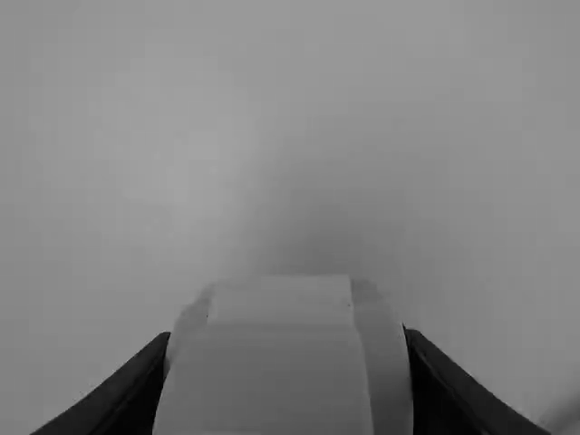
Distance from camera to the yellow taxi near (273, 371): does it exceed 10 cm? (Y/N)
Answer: N
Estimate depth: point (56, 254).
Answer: about 18.7 cm
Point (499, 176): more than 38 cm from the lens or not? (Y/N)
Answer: N
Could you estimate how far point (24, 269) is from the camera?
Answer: about 18.7 cm
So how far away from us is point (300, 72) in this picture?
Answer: about 18.2 cm
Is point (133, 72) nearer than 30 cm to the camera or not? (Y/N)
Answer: Y
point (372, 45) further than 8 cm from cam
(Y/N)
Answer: Y
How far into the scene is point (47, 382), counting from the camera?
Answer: about 19.5 cm
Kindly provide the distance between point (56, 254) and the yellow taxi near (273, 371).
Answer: about 17.3 cm
